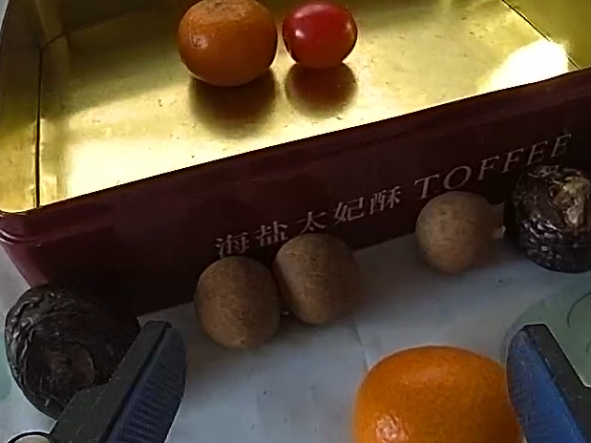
[request] If the gripper were directly over the orange at x=433, y=420 but should be over the red tomato at x=322, y=28, which way should it shift to correct the error, left or right? Format: JSON
[reply] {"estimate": "left"}
[request] Does the red tomato at x=322, y=28 sit sideways between the orange at x=433, y=420 and the image's left edge? Format: JSON
[reply] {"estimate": "yes"}
[request] If you scatter-plot the objects' pixel coordinates on matplotlib's default y-up axes without inverting them, which of the orange at x=433, y=420 or the red tomato at x=322, y=28 is plotted lower? Format: JSON
[reply] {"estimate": "the red tomato"}
[request] Which of the orange at x=433, y=420 or the red tomato at x=322, y=28 could the wrist camera touch with a longer straight move? Format: JSON
[reply] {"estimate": "the red tomato"}
